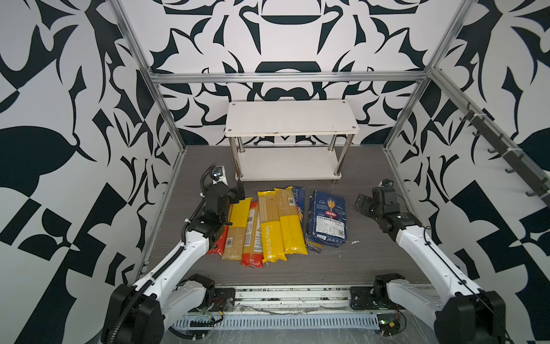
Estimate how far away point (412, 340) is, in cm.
68.1
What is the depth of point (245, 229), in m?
0.893
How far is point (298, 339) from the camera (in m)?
0.683
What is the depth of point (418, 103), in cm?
102.4
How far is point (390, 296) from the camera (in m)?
0.632
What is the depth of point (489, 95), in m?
0.704
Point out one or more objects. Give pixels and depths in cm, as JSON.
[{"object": "white cable duct", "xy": [177, 323], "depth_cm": 71.0}]
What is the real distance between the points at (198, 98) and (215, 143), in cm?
29.7
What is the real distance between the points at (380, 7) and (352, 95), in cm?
34.1
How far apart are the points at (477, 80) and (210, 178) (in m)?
0.933
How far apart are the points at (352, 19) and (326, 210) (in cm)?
72.5
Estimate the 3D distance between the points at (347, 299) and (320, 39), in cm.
97.1
